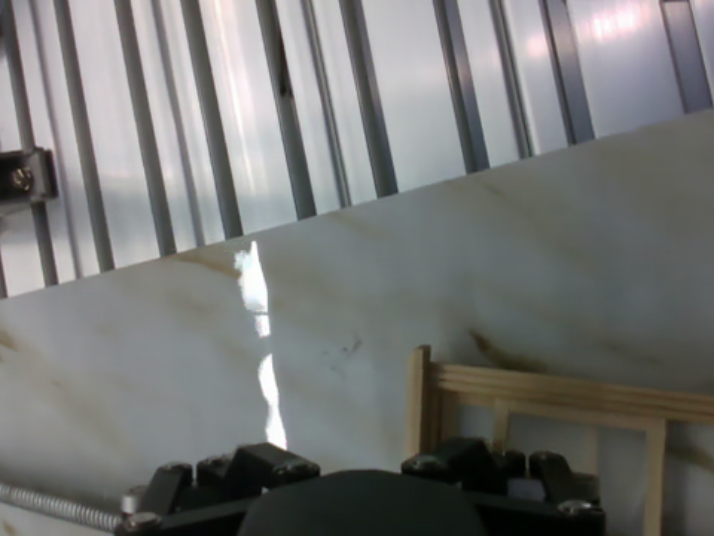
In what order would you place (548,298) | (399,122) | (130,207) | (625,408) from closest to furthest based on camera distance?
(625,408), (548,298), (399,122), (130,207)

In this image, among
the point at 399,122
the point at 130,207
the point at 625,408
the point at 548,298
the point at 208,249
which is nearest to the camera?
the point at 625,408

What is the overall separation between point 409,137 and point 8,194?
217mm

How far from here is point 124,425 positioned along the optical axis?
34.5 cm

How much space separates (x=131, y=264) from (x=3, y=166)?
0.09 m

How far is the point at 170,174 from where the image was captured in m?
0.33

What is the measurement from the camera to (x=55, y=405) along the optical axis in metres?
0.36

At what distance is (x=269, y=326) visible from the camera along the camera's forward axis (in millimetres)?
306

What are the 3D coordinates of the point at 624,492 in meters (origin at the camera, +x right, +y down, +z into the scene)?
(0.096, 0.081, 0.242)

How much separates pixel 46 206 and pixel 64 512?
15.8 cm

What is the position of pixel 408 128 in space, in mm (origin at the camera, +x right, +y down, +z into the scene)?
(21, -57, 277)

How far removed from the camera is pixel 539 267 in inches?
9.99

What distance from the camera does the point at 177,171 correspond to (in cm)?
32.7

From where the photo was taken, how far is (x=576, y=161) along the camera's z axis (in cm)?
24.7

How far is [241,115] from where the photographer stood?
1.018 feet

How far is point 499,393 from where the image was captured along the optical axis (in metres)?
0.25

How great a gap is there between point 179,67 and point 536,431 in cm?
23.1

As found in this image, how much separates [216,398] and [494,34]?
0.665ft

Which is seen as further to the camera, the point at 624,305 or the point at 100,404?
the point at 100,404

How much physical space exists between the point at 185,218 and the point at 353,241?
0.299 feet

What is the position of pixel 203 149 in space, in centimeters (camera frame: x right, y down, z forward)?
(-7.3, -5.6, 32.0)

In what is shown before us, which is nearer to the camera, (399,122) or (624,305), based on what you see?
(624,305)

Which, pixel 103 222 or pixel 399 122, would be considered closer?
pixel 399 122
